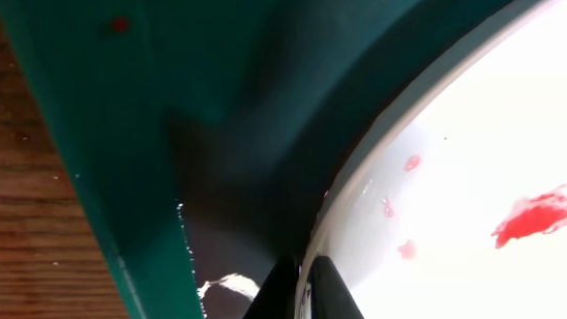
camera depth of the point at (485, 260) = 10 centimeters
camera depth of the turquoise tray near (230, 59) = 7 centimeters
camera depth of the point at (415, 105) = 7 centimeters
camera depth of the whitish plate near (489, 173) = 9 centimeters
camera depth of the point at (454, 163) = 8 centimeters
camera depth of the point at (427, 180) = 9 centimeters
